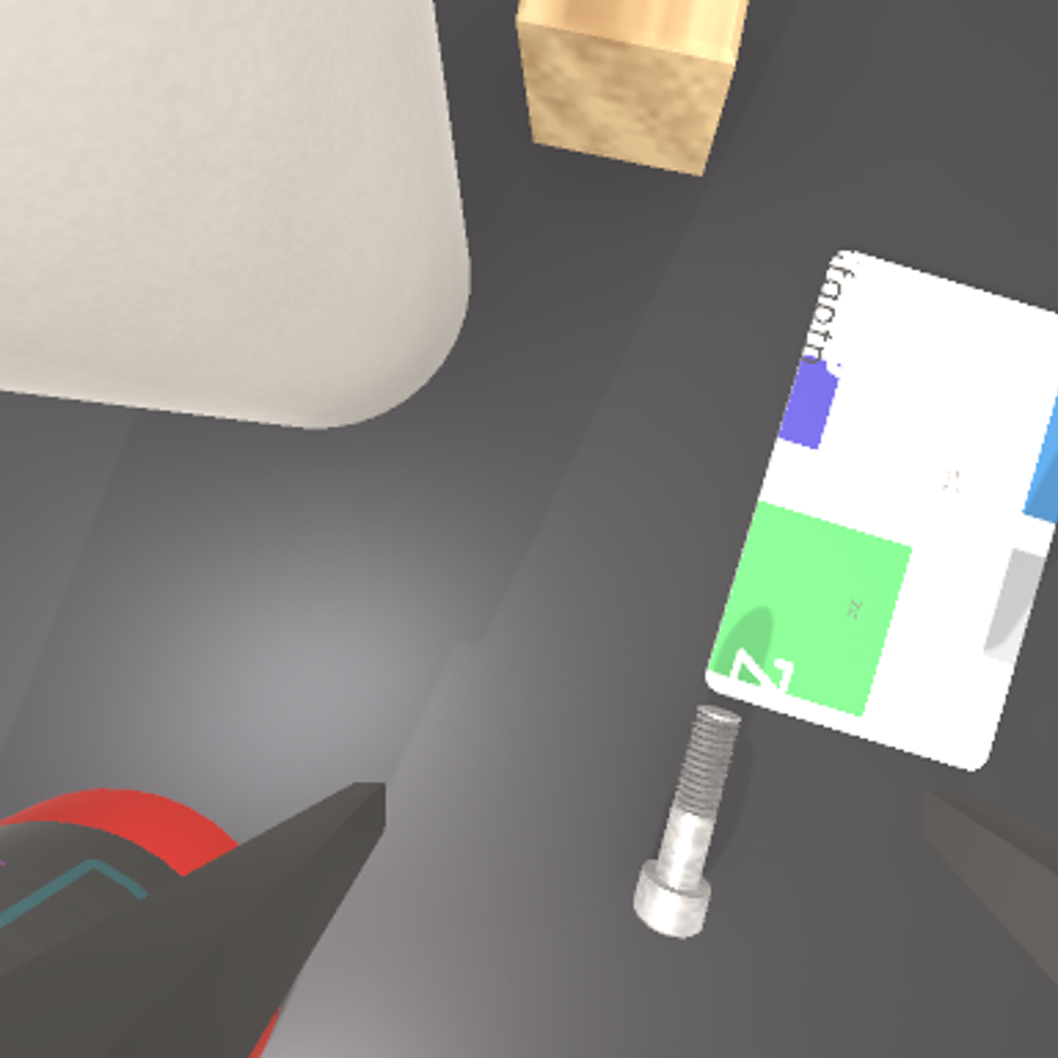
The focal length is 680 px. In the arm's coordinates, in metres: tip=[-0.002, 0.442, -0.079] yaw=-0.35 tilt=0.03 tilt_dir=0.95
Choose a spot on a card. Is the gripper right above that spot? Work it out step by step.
Card: at (907, 511)
Where the gripper would land: (647, 777)
Error right in the picture ≈ 0.047 m
Error up in the picture ≈ 0.049 m
Picture right, in the arm's axes = (cos(yaw), sin(yaw)) = (cos(-0.35), sin(-0.35)) = (0.939, -0.343)
Picture up, in the arm's axes = (-sin(yaw), cos(yaw)) = (0.343, 0.939)
Move = error right * picture right + error up * picture up = 0.047 * (0.939, -0.343) + 0.049 * (0.343, 0.939) = (0.061, 0.030) m
Target = tip + move = (-0.002, 0.442) + (0.061, 0.030) = (0.059, 0.472) m
Distance to move = sqrt(0.061^2 + 0.030^2) = 0.068 m
Lined up (within 0.02 m)? 0.068 >= 0.02, so no
